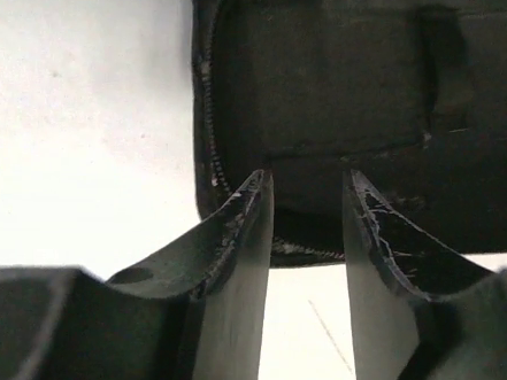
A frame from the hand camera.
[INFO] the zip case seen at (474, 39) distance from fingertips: 8.4 cm
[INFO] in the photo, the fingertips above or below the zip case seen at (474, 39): below
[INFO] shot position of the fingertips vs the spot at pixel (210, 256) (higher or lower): higher
